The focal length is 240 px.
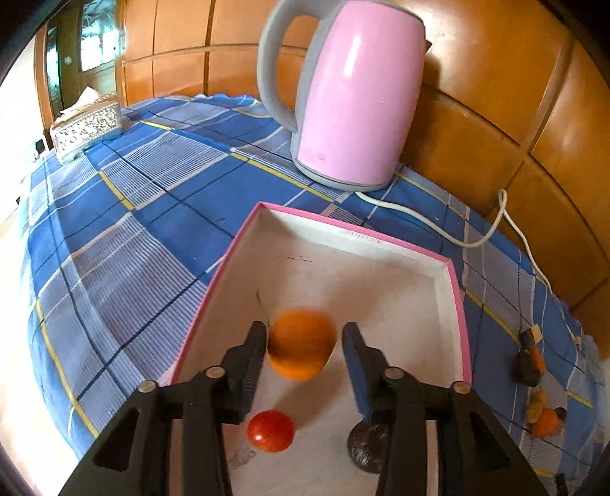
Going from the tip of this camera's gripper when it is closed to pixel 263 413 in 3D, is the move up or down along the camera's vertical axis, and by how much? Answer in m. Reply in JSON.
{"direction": "down", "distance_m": 0.044}

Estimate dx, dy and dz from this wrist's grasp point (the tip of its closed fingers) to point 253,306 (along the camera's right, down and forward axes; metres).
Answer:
(-0.035, -0.006, 0.032)

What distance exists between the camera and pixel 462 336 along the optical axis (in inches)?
5.80

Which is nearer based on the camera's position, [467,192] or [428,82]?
[428,82]

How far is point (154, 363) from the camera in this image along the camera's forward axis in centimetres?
12.5

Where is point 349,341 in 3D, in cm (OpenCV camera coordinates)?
(2.0, 3.3, 9.7)

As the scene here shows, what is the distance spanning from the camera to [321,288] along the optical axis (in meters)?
0.182

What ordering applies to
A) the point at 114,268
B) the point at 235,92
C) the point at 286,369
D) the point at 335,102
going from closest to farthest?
the point at 286,369 → the point at 114,268 → the point at 335,102 → the point at 235,92

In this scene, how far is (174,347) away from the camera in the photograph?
13.6 cm

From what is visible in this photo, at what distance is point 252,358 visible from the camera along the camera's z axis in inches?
3.21

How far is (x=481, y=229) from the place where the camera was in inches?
11.84

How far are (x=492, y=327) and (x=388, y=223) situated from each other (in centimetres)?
17.7

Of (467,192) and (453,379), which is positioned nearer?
(453,379)

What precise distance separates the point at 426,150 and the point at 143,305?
0.455 metres

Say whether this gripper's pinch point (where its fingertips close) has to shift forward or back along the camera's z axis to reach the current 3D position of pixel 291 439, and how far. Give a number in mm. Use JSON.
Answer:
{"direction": "back", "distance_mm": 30}

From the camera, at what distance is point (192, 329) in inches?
4.67

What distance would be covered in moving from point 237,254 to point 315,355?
97 millimetres

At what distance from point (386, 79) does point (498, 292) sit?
288 millimetres

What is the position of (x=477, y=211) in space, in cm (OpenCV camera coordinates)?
(32.6, -10.3, 34.1)

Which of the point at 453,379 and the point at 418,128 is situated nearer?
the point at 453,379

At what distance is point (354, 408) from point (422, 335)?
0.276 feet

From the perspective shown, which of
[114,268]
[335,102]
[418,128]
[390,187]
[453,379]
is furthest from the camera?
[418,128]

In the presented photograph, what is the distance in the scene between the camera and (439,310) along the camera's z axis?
18.6 cm

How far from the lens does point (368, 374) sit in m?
0.074

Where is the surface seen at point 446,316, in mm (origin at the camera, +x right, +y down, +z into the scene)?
(124, 44, 173)

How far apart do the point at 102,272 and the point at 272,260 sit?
0.528 feet

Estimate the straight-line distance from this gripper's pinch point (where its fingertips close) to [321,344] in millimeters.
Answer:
32
